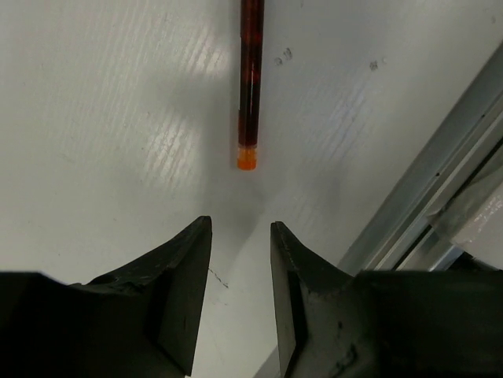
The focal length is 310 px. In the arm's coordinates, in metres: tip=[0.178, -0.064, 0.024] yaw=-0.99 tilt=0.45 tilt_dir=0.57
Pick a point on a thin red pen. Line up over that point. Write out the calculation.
Thin red pen: at (248, 124)
Going straight down, the gripper lands at: (240, 207)
Error right in the picture ~ 0.004 m
Error up in the picture ~ 0.046 m
Picture right, in the arm's axes = (cos(yaw), sin(yaw)) = (cos(-0.99), sin(-0.99)) = (0.549, -0.836)
Picture up, in the arm's axes = (-sin(yaw), cos(yaw)) = (0.836, 0.549)
Move = error right * picture right + error up * picture up = 0.004 * (0.549, -0.836) + 0.046 * (0.836, 0.549) = (0.041, 0.022) m
Target = tip + move = (0.178, -0.064) + (0.041, 0.022) = (0.219, -0.042) m
Distance to move = sqrt(0.041**2 + 0.022**2) = 0.047 m
Lined up before moving (within 0.02 m)? 0.047 >= 0.02, so no
